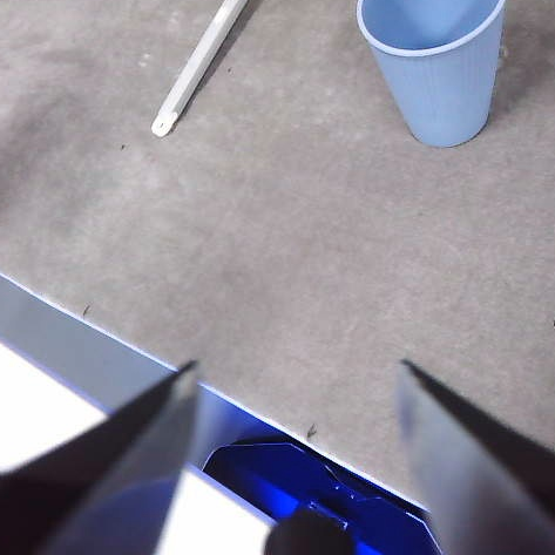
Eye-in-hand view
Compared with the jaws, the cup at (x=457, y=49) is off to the right.
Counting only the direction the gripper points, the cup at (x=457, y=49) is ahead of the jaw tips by 17.9 centimeters.
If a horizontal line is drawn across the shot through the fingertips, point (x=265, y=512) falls below it.
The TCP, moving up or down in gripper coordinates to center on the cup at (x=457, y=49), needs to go 8.0 centimeters up.
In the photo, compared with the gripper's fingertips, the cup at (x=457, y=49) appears higher.
